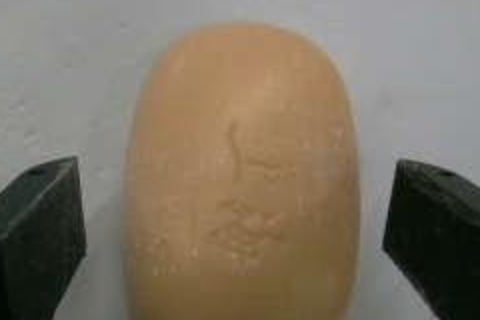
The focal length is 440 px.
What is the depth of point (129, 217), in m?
0.11
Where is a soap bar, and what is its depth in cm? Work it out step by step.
Position in the image: (241, 243)
Edge pixels: (127, 207), (359, 207)
Apparent span = 359 − 127 = 232 px
True span ≈ 5.6 cm
Distance from the camera = focal length × true span / apparent span = 440 × 5.6 / 232 = 10.6 cm
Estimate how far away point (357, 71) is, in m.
0.13
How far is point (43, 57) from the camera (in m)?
0.13
